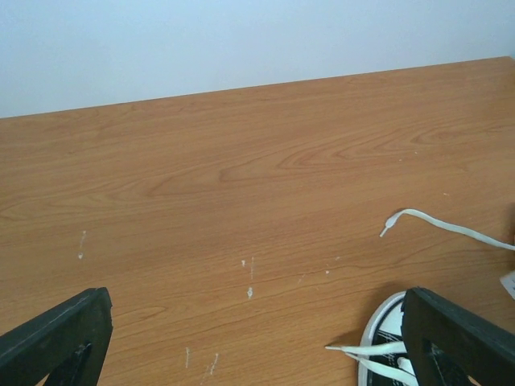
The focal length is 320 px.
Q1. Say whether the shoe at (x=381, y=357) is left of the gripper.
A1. No

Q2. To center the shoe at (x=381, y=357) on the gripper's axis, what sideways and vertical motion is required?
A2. Move 12.6 centimetres to the right and 20.9 centimetres down.

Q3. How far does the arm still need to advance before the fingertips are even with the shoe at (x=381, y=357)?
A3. 14.5 centimetres or so.

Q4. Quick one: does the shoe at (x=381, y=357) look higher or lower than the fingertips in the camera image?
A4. The shoe at (x=381, y=357) is lower in the camera image.

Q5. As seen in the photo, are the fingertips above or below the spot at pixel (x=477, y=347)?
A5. In the photo, the fingertips are above the spot at pixel (x=477, y=347).

